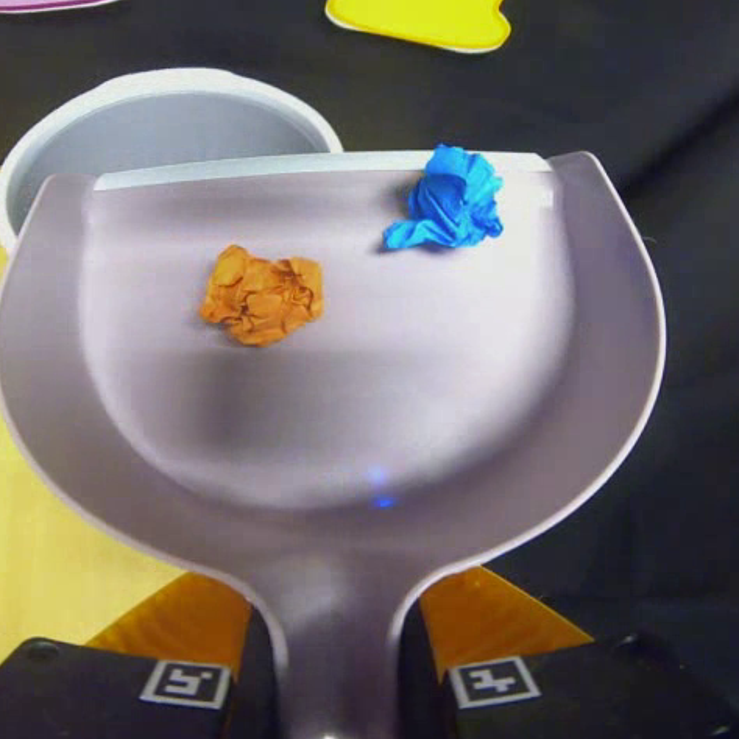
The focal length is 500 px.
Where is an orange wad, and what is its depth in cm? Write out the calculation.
Pixel: (264, 293)
Edge pixels: (205, 289), (323, 311)
Size in pixels = sqrt((323 - 205)^2 + (311 - 289)^2) = 120 px
Real size: about 4.1 cm
Distance = focal length * real size / size in pixels = 500 * 4.1 / 120 = 17.1 cm
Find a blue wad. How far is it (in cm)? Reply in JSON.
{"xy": [445, 200], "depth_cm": 16.6}
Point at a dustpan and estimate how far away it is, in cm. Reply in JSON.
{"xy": [331, 404], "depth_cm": 16.0}
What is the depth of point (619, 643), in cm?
6.3
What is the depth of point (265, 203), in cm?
17.5
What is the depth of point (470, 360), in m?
0.163
